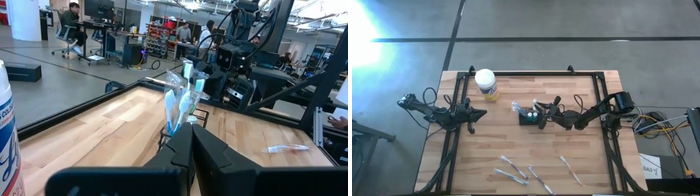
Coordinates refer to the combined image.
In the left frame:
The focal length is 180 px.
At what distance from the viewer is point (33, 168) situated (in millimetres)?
297

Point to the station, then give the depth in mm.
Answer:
[201,117], 583 mm

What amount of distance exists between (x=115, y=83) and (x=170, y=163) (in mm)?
675

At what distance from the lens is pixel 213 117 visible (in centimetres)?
62.5

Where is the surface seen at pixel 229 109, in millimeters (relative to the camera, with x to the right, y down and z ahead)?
(221, 42, 717)

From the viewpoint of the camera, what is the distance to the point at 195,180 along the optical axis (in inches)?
13.49

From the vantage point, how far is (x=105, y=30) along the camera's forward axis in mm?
3543

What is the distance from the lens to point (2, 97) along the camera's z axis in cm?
14.6

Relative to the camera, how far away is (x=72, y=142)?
37.3cm

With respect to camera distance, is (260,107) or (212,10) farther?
(212,10)

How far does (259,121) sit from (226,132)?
20.5 centimetres

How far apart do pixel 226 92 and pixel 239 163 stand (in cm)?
33.7

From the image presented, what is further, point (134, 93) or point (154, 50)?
point (154, 50)

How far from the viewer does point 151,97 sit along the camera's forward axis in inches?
27.13

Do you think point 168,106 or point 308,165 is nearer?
point 168,106

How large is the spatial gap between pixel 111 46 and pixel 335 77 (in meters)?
3.836

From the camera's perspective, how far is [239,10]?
19.86 inches

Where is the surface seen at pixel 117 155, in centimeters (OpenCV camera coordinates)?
(-12.0, 11.7, 36.3)
